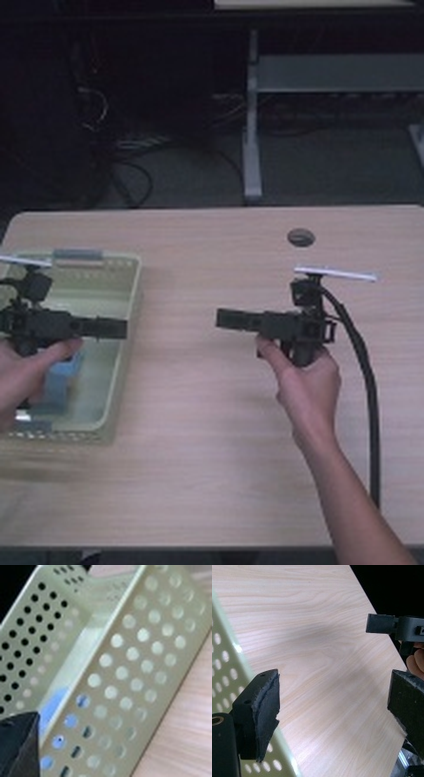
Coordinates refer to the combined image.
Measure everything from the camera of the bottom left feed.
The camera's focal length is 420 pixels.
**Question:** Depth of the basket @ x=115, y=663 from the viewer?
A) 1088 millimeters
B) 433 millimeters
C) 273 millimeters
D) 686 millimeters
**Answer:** C) 273 millimeters

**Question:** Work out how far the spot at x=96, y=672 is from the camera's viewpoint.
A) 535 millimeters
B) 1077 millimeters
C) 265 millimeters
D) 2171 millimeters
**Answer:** C) 265 millimeters

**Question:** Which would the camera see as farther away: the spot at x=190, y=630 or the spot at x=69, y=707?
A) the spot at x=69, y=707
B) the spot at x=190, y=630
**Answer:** B) the spot at x=190, y=630

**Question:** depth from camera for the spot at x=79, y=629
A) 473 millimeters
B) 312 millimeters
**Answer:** A) 473 millimeters

